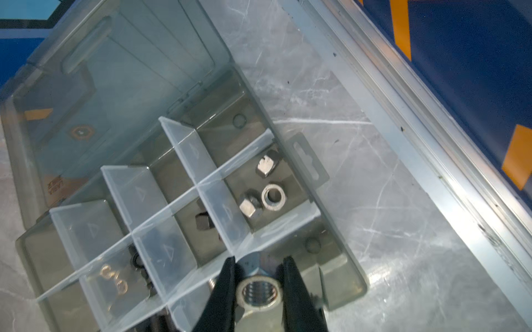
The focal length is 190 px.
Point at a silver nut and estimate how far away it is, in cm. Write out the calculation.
Pixel: (250, 205)
Opposite edges: (243, 213), (257, 198)
Span in pixels = √((257 - 243)² + (213 - 198)²) = 21 px
Physical span ≈ 2.1 cm
Distance = focal length · physical span / span in pixels = 190 · 2.1 / 21 = 19.0 cm
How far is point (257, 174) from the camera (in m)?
0.20
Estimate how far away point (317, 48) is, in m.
0.19
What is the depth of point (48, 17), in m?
0.24
